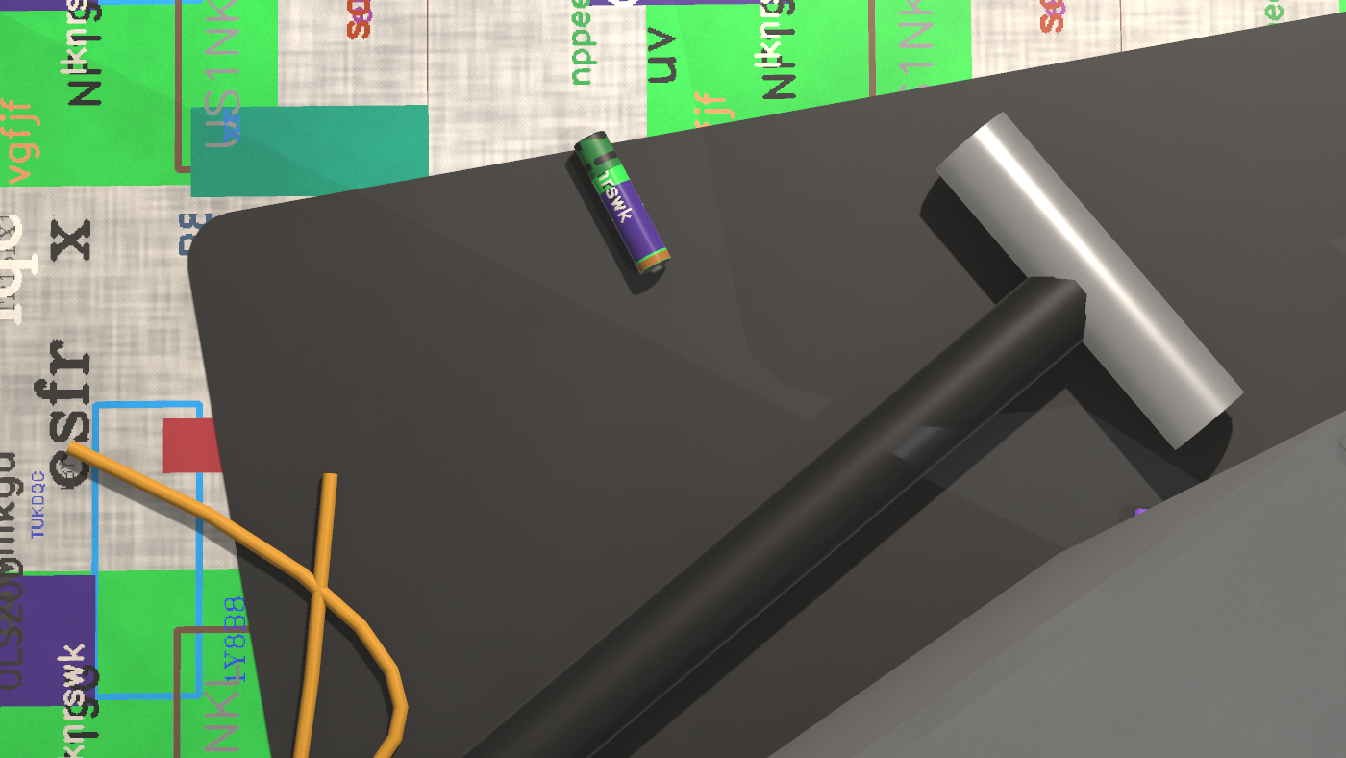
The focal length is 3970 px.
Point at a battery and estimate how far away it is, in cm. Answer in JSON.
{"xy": [622, 202], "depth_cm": 119.0}
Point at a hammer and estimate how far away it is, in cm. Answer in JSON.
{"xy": [897, 442], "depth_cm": 116.8}
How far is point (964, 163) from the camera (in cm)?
117.7
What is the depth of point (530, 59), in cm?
120.5
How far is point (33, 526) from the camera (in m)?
1.192
